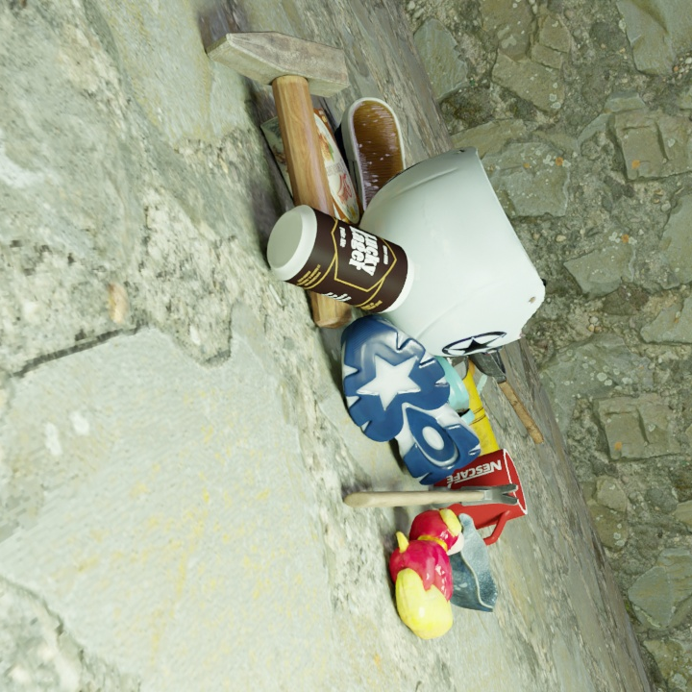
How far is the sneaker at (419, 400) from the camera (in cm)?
96.4
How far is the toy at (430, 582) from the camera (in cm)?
85.8
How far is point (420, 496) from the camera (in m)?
0.908
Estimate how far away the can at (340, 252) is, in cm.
82.6
